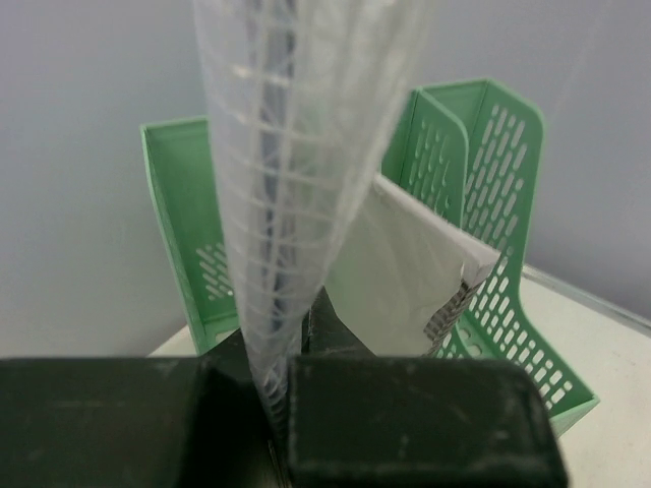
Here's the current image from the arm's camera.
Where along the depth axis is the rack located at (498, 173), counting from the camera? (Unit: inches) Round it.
Looks like 16 inches.
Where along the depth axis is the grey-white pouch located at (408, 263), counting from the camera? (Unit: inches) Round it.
Looks like 11 inches.
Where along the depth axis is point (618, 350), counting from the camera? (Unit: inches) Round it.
Looks like 19 inches.
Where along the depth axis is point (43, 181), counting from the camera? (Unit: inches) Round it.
Looks like 12 inches.
